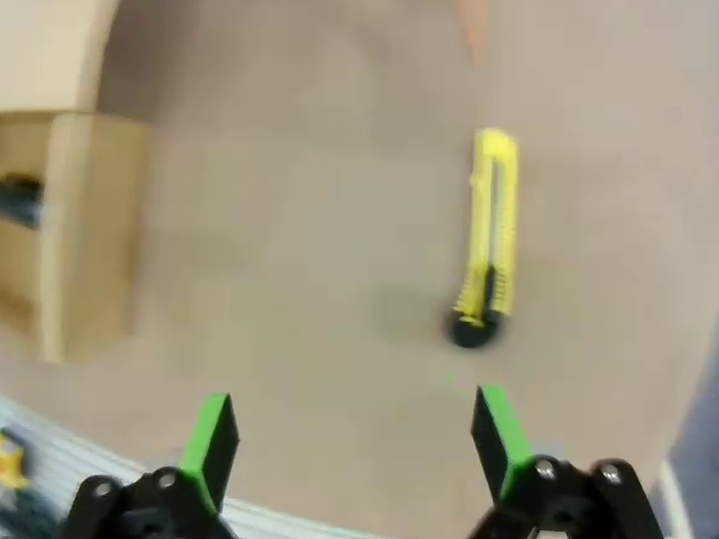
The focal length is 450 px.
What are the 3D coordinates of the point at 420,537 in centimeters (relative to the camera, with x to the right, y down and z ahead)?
(5.4, 23.1, 33.4)

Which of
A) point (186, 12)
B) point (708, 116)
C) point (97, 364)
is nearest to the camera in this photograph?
point (708, 116)

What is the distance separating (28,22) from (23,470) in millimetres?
723

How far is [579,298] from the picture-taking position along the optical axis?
291 mm

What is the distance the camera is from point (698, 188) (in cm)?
26.4

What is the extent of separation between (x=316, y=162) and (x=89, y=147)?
162 mm

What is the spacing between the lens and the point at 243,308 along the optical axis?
1.089 ft

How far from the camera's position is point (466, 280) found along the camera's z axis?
303mm

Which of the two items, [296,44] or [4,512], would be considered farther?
[4,512]

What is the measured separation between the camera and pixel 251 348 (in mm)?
335

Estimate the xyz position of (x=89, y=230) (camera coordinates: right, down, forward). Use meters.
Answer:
(-0.192, -0.028, 0.276)

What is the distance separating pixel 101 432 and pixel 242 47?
0.385 metres

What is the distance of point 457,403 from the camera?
31.4 cm

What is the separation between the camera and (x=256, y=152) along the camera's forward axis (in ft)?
1.037

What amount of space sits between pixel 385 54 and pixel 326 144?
78 millimetres

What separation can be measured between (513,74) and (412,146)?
90 millimetres

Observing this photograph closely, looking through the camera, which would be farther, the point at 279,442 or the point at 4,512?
the point at 4,512

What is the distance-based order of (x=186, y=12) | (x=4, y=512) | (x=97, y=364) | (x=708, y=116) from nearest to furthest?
(x=708, y=116) → (x=186, y=12) → (x=97, y=364) → (x=4, y=512)

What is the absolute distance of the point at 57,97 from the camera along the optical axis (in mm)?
248

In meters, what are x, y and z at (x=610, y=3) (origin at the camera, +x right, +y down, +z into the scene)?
(0.191, -0.202, 0.255)

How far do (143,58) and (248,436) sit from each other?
0.337 metres

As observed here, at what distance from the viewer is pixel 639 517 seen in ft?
0.251

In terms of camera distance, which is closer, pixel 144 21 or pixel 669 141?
pixel 669 141
